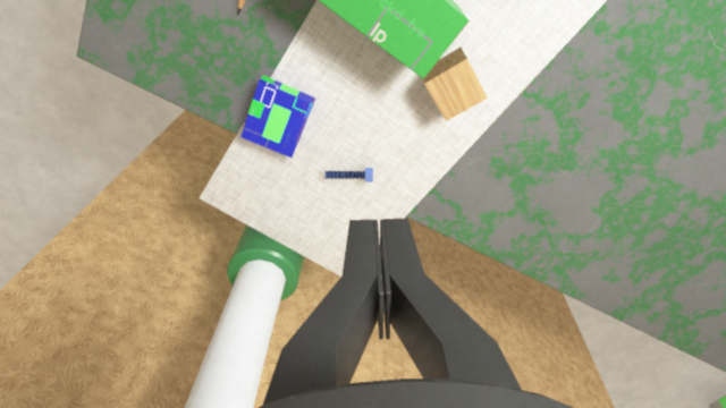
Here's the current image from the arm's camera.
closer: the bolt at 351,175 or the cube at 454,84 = The cube
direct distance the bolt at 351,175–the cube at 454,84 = 150 mm
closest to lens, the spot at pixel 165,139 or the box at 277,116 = The box at 277,116
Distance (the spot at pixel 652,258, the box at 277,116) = 469 mm
